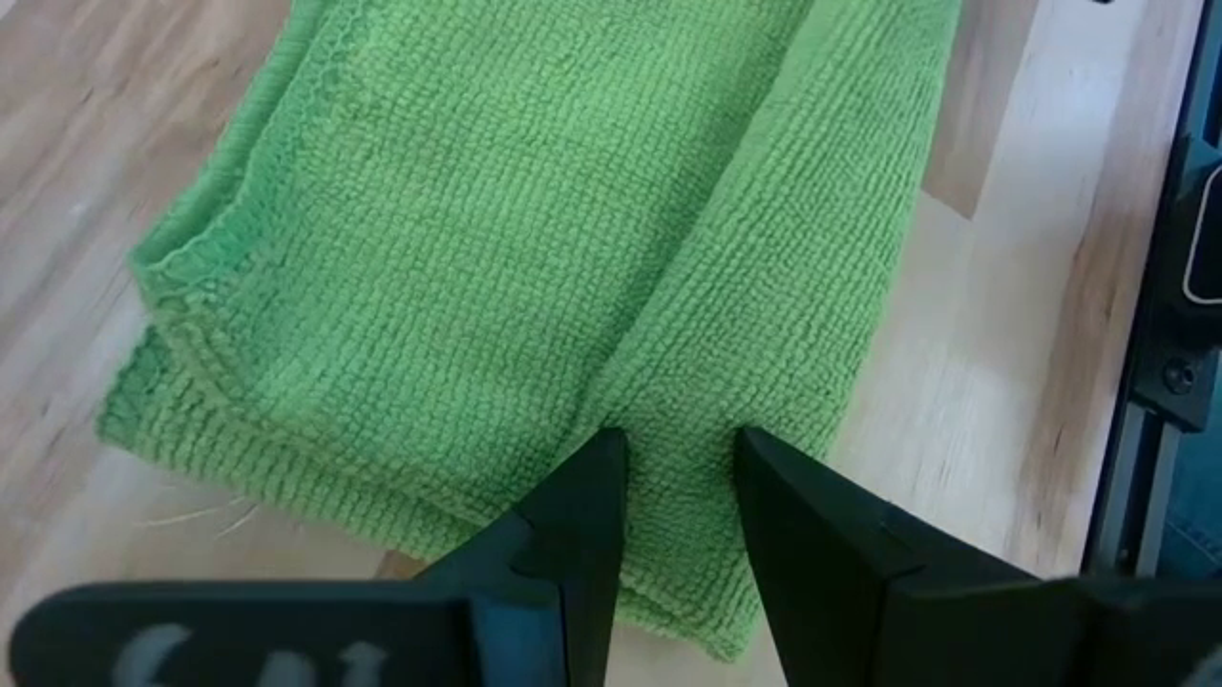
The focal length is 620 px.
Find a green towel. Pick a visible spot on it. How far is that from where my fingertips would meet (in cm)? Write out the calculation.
Where the fingertips would meet: at (673, 457), depth ≈ 11.0 cm
Green towel: at (531, 231), depth ≈ 11.2 cm
Forward = object depth − fingertip depth = 11.2 − 11.0 = 0.2 cm
Right of the fingertips ≈ -2.5 cm
Down from the fingertips ≈ -4.0 cm
Total distance = √(forward² + right² + down²) = √(0.2² + (-2.5)² + (-4.0)²) = 4.7 cm
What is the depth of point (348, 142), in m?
0.11
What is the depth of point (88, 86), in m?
0.09
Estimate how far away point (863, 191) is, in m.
0.12
